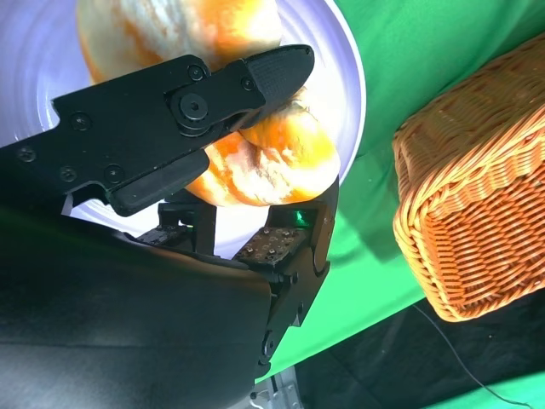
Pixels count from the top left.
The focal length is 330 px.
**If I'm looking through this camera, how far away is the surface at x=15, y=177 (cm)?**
6.0cm.

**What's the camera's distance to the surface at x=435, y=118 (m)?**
That's 0.209m.

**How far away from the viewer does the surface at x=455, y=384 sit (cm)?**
Looks like 63.0cm.

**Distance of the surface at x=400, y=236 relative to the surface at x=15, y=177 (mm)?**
Straight line: 176mm.

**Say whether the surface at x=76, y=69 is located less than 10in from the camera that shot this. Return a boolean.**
True

